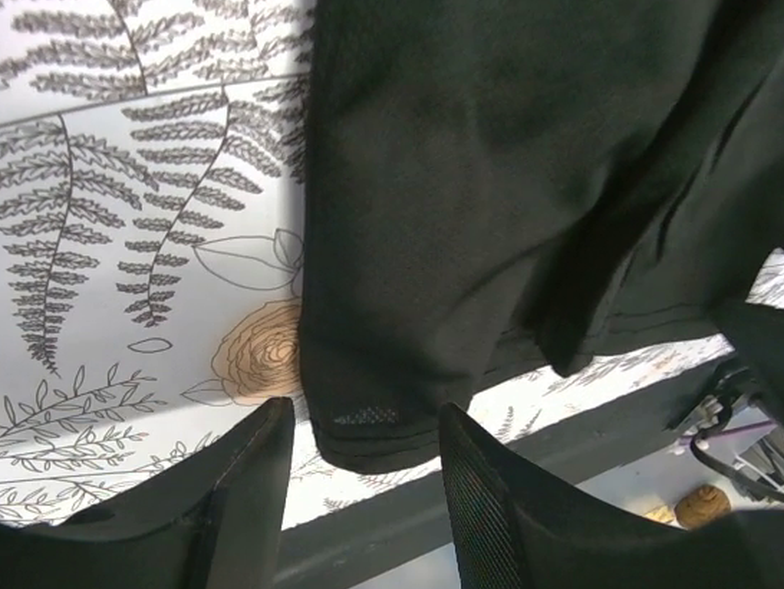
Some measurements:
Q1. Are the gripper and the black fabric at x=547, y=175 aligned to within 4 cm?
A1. nope

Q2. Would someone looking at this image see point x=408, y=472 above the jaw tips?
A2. nope

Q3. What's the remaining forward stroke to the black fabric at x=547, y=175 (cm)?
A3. 3.3 cm

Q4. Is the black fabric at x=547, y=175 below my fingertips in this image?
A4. nope

